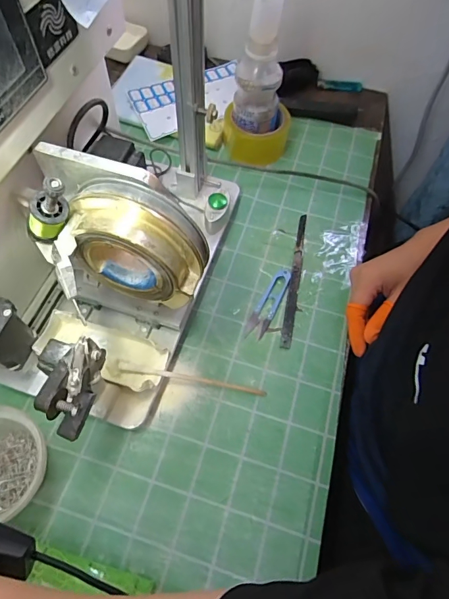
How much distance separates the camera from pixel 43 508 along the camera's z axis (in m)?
0.36

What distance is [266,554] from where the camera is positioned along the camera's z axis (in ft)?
1.16

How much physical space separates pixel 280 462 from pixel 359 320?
17.6 cm

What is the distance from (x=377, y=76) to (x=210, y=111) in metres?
0.42

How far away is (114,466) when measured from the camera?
0.38m

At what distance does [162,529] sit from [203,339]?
0.19m

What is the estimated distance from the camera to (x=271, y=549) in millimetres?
355

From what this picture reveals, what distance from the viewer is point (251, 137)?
55.6 centimetres

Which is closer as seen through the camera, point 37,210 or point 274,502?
point 37,210

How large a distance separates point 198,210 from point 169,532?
0.37 meters

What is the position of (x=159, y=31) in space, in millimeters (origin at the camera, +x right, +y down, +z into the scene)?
(-126, -521, 756)

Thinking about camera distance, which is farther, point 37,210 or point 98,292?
point 98,292

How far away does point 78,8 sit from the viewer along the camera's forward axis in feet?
1.01

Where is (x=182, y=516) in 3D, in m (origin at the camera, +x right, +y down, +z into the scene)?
(-0.040, 0.203, 0.365)

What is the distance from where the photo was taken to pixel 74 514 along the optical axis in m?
0.36

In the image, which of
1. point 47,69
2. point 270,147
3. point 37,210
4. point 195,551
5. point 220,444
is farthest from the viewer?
point 270,147

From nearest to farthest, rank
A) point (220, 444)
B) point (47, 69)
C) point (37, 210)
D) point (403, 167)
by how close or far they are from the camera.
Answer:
point (37, 210) < point (47, 69) < point (220, 444) < point (403, 167)

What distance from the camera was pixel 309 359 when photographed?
445 mm

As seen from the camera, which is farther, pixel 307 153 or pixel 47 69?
pixel 307 153

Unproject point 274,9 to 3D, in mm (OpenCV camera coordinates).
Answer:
(57, -332, 446)

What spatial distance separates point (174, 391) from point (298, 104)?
0.50 meters

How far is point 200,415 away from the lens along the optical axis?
1.347ft

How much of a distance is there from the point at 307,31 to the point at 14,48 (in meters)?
0.53
